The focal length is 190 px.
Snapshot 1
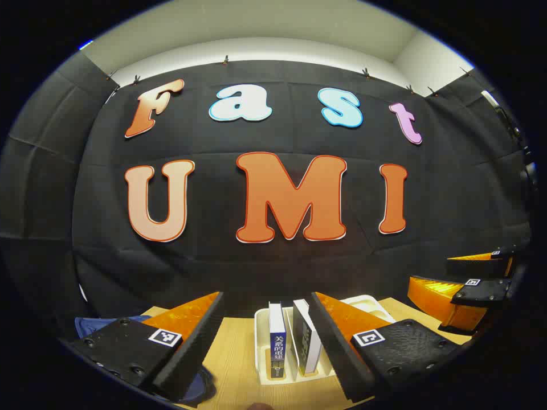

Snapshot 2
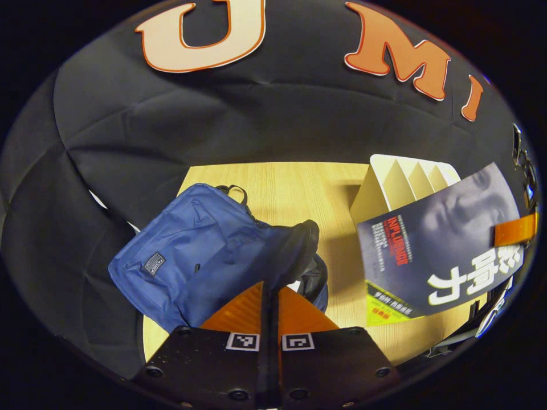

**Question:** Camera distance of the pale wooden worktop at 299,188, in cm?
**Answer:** 53

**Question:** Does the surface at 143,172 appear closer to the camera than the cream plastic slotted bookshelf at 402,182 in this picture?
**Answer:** Nope.

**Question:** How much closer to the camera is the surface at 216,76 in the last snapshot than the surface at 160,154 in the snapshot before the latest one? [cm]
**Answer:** 25

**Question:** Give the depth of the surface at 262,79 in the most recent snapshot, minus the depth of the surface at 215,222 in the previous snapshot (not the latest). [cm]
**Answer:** -24

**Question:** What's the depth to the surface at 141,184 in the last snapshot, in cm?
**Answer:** 51

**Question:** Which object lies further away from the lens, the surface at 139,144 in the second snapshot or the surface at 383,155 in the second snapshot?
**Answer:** surface at 139,144 in the second snapshot

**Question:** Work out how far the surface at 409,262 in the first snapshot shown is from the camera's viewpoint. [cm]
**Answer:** 61

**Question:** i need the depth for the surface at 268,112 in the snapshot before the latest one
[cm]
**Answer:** 58

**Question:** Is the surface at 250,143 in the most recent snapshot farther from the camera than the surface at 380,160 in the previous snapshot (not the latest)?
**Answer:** Nope.

